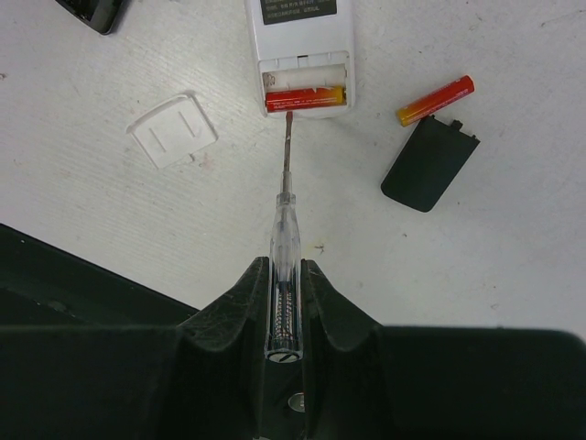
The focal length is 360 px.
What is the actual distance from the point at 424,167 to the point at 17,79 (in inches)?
10.07

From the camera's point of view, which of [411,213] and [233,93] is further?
[411,213]

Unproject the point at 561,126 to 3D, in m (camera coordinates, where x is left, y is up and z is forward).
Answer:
(-0.162, 0.055, 0.213)

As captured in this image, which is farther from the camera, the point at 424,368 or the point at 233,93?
the point at 233,93

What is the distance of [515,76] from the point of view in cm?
20.1

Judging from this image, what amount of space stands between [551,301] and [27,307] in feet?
1.430

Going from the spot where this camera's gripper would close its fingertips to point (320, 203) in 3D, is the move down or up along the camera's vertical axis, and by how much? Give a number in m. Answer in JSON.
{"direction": "up", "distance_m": 0.029}

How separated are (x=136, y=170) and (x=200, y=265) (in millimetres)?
85

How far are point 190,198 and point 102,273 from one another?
10.9 cm

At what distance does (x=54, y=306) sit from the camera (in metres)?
0.310

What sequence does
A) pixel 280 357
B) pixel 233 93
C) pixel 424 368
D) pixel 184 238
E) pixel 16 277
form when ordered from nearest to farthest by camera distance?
pixel 424 368 → pixel 280 357 → pixel 233 93 → pixel 184 238 → pixel 16 277

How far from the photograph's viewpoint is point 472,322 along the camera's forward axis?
293 millimetres

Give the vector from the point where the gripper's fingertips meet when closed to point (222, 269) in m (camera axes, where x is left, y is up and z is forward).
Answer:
(0.051, -0.020, 0.132)

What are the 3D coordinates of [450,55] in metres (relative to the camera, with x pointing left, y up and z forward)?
(-0.089, 0.090, 0.198)

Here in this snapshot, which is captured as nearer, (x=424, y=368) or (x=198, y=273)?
(x=424, y=368)

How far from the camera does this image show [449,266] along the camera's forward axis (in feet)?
0.877

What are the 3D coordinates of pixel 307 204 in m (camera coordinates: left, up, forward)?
(-0.011, 0.010, 0.249)

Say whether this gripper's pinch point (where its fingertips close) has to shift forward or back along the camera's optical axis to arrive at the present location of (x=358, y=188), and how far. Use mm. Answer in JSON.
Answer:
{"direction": "forward", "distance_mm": 91}

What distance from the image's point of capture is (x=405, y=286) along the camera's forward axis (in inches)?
10.99

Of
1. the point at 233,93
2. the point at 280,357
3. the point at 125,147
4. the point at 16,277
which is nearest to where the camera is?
the point at 280,357

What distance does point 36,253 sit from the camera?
11.16 inches

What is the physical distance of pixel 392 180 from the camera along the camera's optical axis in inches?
9.07

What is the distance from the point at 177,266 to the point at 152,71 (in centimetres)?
14.3

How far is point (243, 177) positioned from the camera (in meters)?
0.242

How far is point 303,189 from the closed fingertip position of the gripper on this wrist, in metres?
0.102

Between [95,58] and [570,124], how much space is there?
0.931 feet

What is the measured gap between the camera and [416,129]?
217mm
